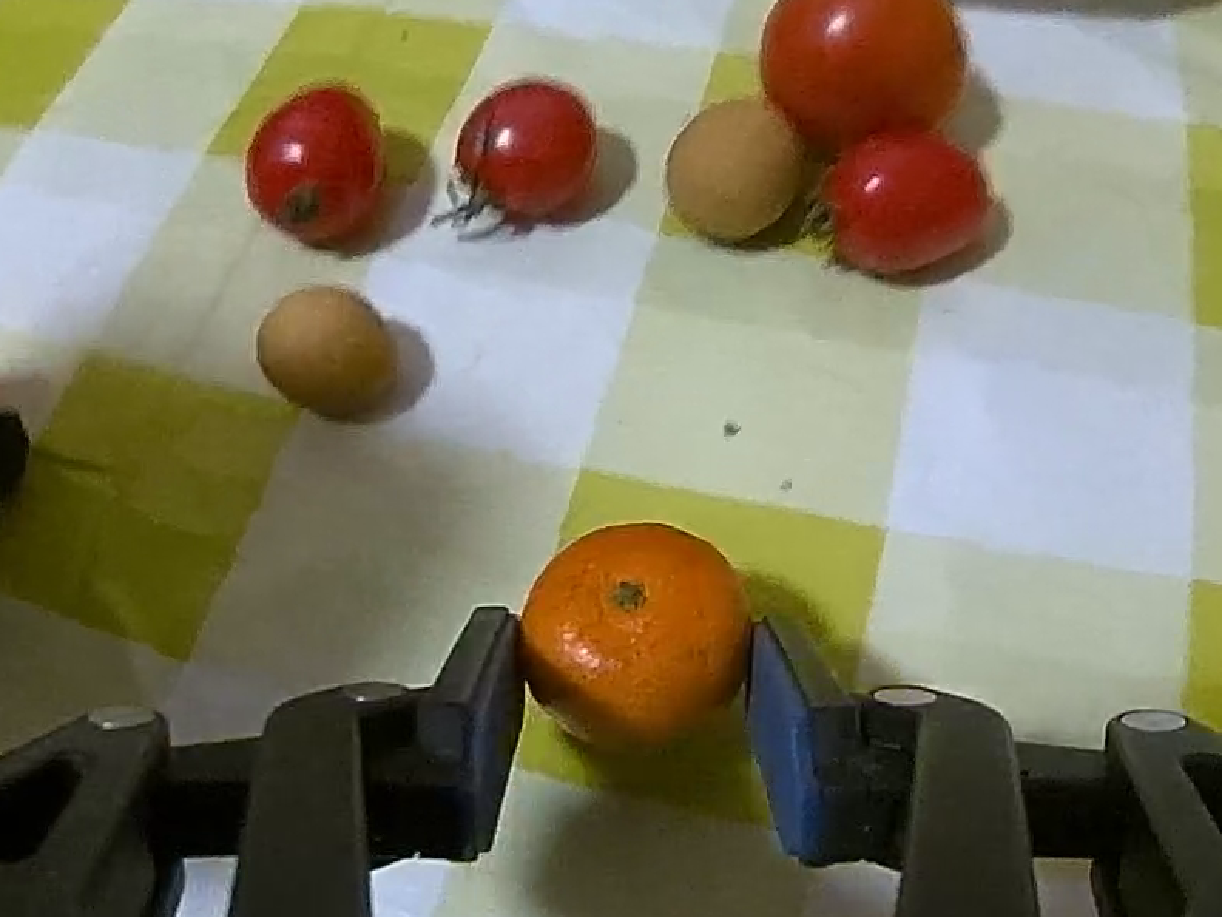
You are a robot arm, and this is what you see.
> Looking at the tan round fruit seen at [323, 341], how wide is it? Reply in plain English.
The real width of the tan round fruit seen at [323, 341] is roughly 2.8 centimetres.
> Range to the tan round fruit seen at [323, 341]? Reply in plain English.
The range from the camera to the tan round fruit seen at [323, 341] is 21.0 centimetres.
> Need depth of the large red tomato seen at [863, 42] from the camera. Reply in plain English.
In this image, the depth of the large red tomato seen at [863, 42] is roughly 22.0 centimetres.
